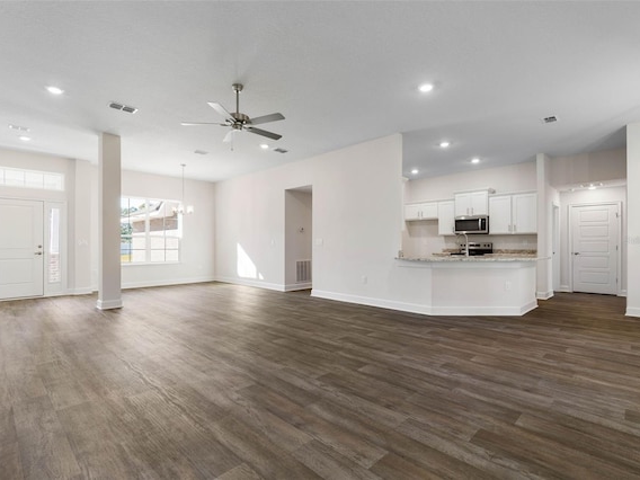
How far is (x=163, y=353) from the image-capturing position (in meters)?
3.37

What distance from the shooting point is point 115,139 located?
556 cm

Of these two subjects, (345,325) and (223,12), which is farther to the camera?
(345,325)

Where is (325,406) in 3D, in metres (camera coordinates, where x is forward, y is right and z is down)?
(2.32, 0.03, 1.18)

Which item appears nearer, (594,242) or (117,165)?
(117,165)

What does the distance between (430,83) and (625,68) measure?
1.96m

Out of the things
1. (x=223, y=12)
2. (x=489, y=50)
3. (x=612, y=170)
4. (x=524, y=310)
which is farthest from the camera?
(x=612, y=170)

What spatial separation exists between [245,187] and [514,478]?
8.27 meters

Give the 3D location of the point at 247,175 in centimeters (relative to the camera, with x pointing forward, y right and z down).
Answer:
(881, -200, -177)

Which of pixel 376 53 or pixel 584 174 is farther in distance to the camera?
pixel 584 174

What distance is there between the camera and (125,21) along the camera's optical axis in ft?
8.76

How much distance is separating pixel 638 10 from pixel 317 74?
8.93 feet

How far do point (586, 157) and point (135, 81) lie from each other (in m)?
8.37

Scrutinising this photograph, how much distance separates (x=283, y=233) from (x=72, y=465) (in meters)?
6.37

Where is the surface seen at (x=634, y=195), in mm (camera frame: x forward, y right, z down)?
(5325, 4889, -694)

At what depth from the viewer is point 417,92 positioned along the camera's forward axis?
4112mm

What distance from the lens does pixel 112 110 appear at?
176 inches

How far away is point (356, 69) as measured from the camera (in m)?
3.52

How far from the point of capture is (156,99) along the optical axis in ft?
13.6

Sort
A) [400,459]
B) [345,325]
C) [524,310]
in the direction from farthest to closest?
[524,310]
[345,325]
[400,459]

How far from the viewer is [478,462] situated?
5.78ft

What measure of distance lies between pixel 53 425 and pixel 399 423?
2222mm

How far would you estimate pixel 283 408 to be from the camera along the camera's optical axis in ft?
7.46
